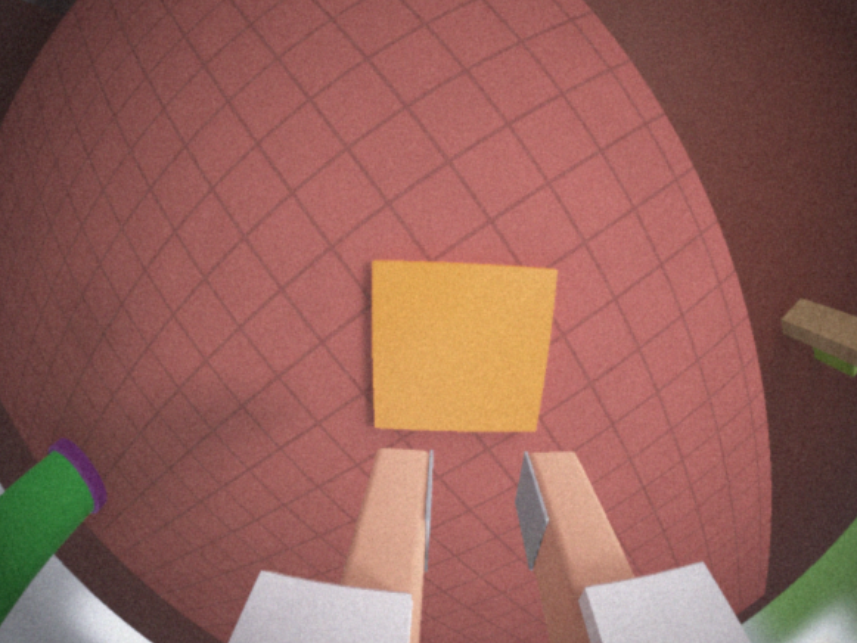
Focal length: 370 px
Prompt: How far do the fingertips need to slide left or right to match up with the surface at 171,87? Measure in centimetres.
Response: Centering the tool tip on the surface at 171,87 calls for a sideways translation of 19 centimetres to the left.

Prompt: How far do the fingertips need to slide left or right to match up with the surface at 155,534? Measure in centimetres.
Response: Centering the tool tip on the surface at 155,534 calls for a sideways translation of 32 centimetres to the left.

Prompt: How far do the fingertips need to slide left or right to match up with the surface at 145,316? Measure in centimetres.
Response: Centering the tool tip on the surface at 145,316 calls for a sideways translation of 22 centimetres to the left.

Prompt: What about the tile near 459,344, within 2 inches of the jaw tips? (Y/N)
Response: N

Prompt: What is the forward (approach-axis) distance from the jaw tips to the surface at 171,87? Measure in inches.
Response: For the fingertips to be even with the surface at 171,87, the arm must advance 5 inches.

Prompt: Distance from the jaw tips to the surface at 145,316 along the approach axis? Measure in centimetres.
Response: For the fingertips to be even with the surface at 145,316, the arm must advance 12 centimetres.

